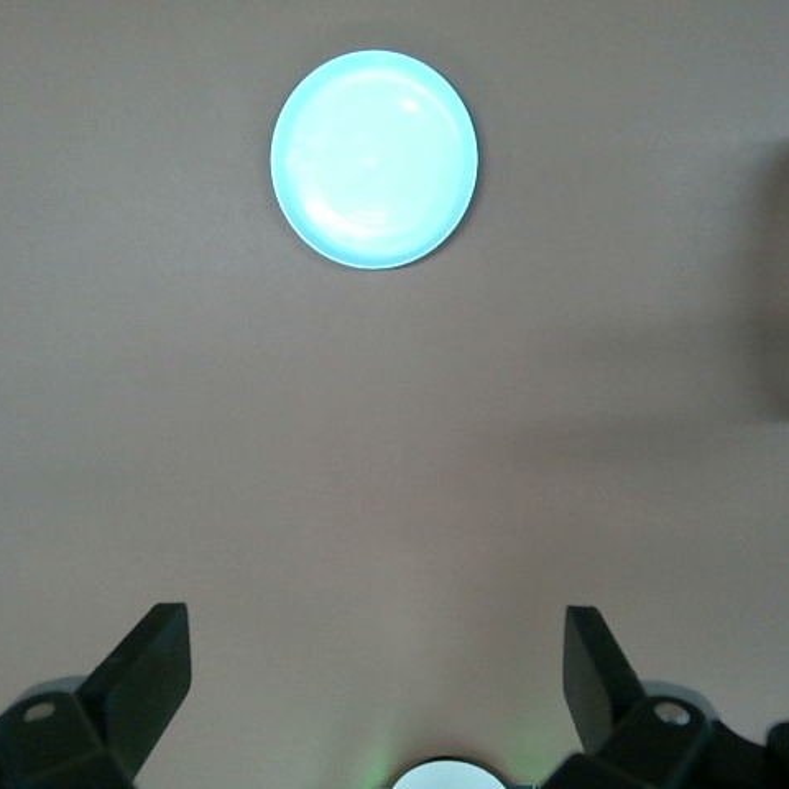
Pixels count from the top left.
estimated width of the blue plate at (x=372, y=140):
18.4cm
